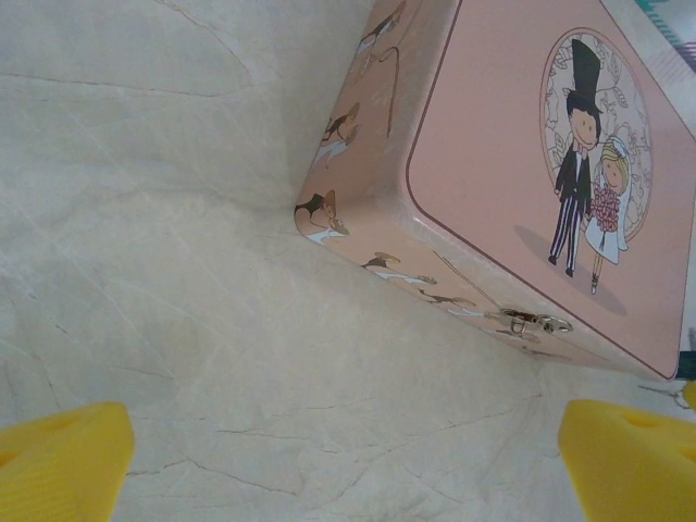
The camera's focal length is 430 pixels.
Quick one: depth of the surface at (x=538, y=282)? That's 7.4 inches.
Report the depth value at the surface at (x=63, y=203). Its depth is about 6.5 inches.
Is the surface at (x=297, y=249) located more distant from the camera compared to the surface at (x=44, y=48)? yes
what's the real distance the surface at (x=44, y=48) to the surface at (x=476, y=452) It's about 12.5 inches.
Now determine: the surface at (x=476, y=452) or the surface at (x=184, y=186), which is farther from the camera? The surface at (x=476, y=452) is more distant.
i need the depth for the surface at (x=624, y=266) I'd say 9.1 inches.
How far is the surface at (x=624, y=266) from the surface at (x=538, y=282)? About 3.2 inches.
